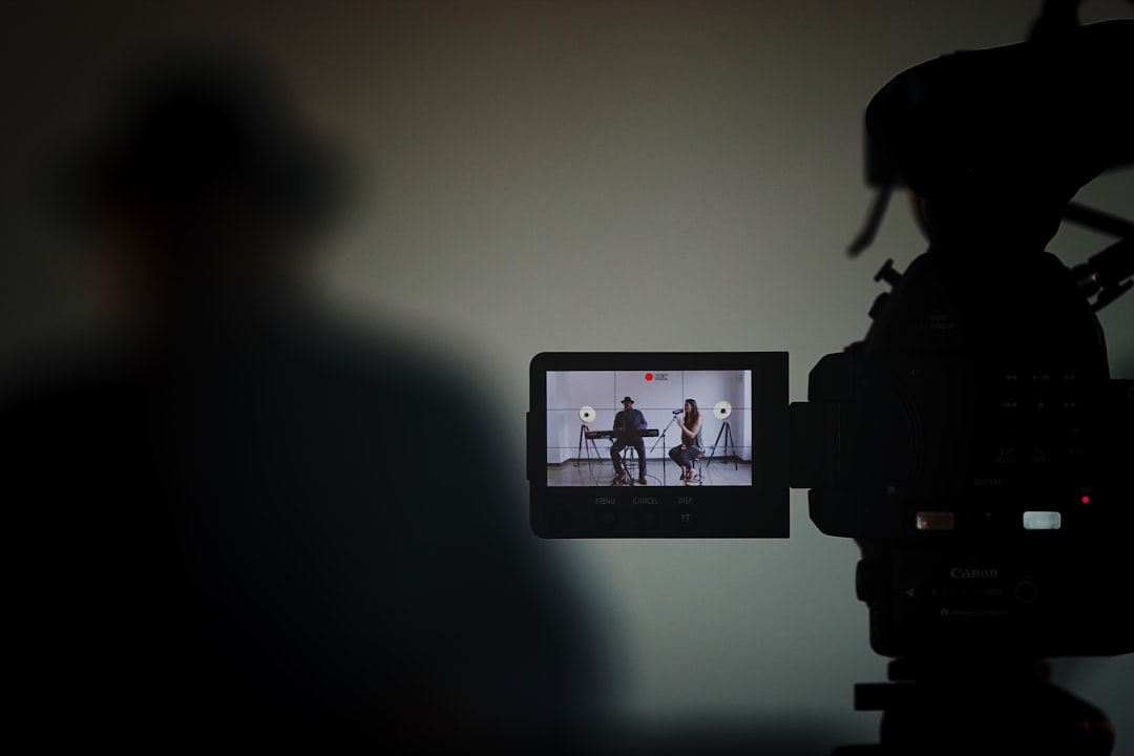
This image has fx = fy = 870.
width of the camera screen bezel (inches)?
~4.4 inches

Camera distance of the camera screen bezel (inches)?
~14.9 inches

